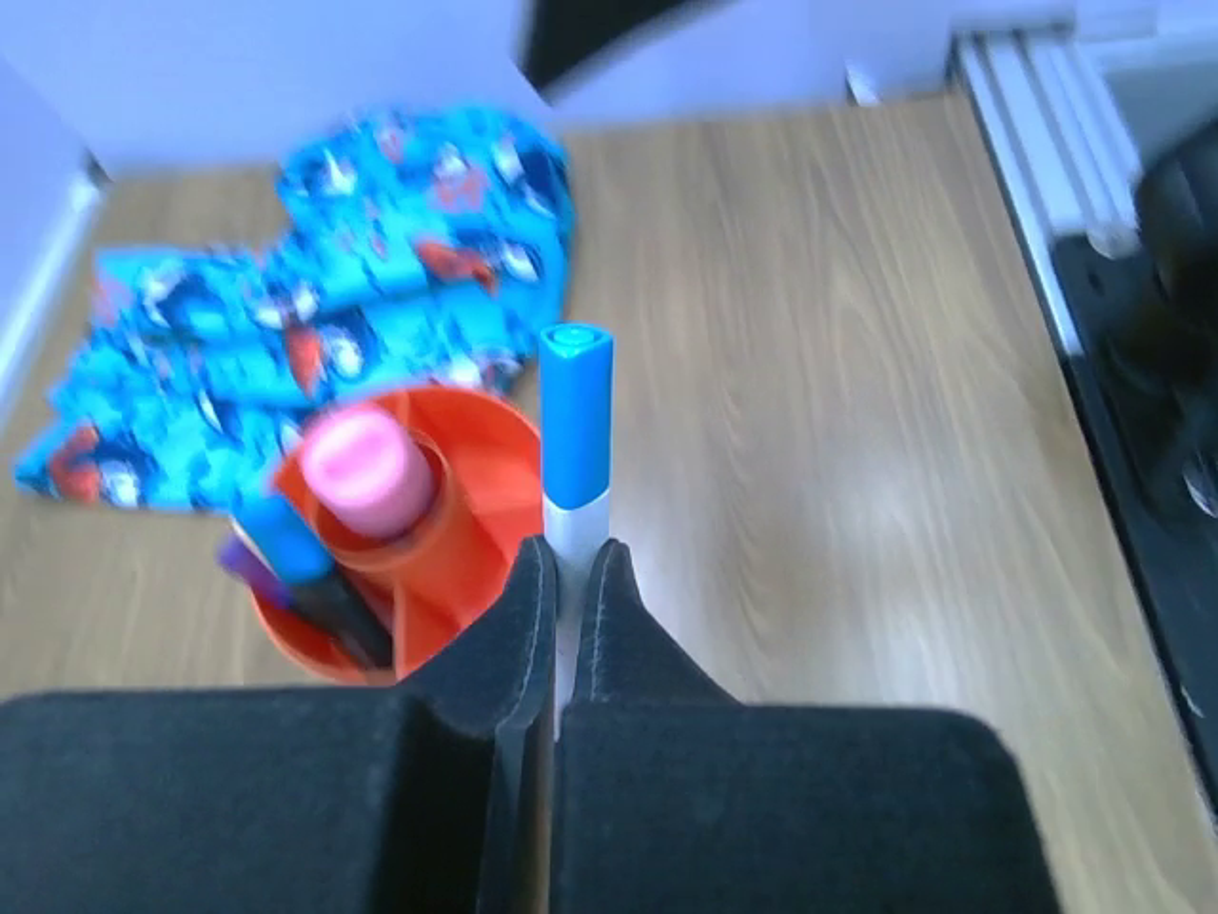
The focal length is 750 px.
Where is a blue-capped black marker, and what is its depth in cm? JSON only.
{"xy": [301, 562], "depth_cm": 29.4}
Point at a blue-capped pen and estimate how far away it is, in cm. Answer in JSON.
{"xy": [577, 351], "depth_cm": 11.4}
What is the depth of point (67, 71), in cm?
60.1
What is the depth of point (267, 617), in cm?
32.5
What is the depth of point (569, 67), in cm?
19.0
